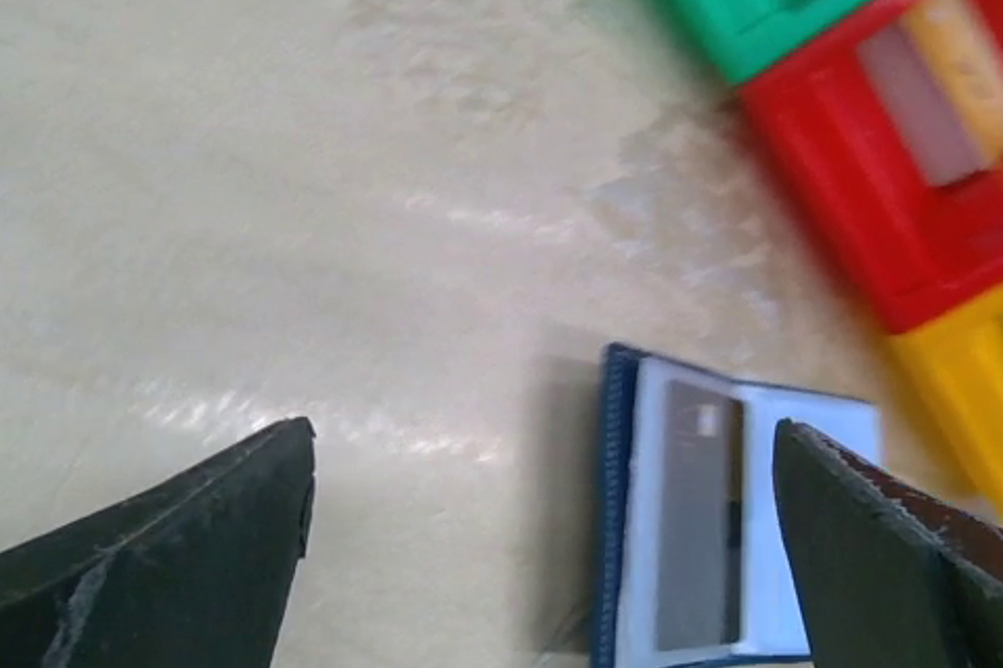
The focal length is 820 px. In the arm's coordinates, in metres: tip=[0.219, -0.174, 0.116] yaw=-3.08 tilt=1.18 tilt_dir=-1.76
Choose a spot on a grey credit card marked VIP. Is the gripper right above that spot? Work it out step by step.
Grey credit card marked VIP: pixel (704, 419)
Going straight down, the gripper lands at: (361, 472)
Gap right in the picture ≈ 0.113 m
Gap up in the picture ≈ 0.021 m
Picture right, in the arm's axes = (cos(yaw), sin(yaw)) = (cos(-3.08), sin(-3.08)) = (-0.998, -0.062)
Picture up, in the arm's axes = (-sin(yaw), cos(yaw)) = (0.062, -0.998)
Move = gap right × picture right + gap up × picture up = 0.113 × (-0.998, -0.062) + 0.021 × (0.062, -0.998) = (-0.111, -0.028) m
New position = tip + move = (0.219, -0.174) + (-0.111, -0.028) = (0.108, -0.202) m
Length of the move = √((-0.111)² + (-0.028)²) = 0.114 m
Lined up (within 0.02 m)? 0.114 ≥ 0.02, so no
